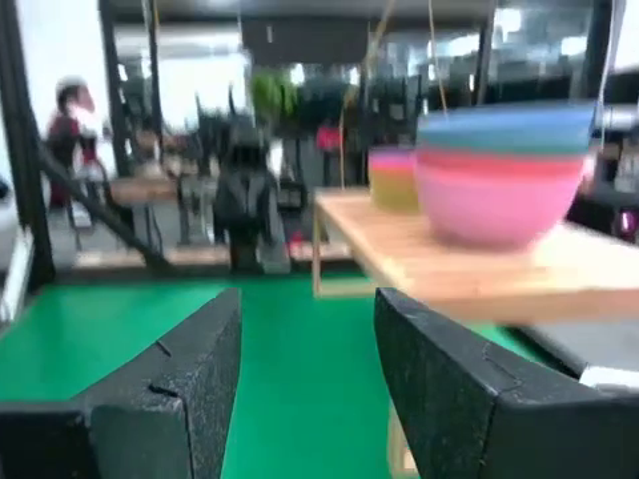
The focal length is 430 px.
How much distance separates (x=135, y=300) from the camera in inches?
26.94

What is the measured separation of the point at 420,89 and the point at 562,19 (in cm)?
133.9

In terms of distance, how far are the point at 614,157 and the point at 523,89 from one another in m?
1.044

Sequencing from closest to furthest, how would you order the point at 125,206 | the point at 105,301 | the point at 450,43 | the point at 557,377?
the point at 557,377 < the point at 105,301 < the point at 125,206 < the point at 450,43

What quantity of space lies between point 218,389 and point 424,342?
3.9 cm

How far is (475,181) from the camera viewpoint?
385 millimetres

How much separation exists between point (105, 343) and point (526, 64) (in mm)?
4330

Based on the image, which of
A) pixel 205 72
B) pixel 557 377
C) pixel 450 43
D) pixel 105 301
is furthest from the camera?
pixel 450 43

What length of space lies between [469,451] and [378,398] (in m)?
0.426

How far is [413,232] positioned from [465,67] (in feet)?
12.714

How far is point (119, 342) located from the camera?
55.5cm

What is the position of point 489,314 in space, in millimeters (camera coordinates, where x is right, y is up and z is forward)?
(124, -55, 330)

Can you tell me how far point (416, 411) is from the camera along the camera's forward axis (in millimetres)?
87

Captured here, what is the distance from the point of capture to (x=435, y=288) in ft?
1.080

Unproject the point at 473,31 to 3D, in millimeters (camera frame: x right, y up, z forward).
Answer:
(1294, 1768, 3775)

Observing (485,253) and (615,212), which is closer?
(485,253)

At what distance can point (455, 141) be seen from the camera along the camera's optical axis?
0.390m

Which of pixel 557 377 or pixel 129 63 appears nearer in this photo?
pixel 557 377

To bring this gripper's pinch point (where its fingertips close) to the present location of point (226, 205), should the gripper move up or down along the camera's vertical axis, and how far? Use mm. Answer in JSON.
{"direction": "up", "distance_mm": 65}

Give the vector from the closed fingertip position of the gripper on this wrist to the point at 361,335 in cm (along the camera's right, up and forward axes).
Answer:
(5.6, -11.4, 49.1)

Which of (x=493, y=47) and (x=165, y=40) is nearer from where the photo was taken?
(x=165, y=40)

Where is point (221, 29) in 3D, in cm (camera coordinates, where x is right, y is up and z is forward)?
(-73.0, 155.9, 314.5)

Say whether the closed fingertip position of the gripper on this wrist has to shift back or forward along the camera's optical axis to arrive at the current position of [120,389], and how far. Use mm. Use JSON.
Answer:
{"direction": "back", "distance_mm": 52}

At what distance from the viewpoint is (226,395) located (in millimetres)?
84

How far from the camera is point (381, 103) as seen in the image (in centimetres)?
376.4

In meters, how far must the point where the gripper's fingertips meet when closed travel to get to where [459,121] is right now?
0.333

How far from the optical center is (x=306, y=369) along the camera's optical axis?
0.517 metres
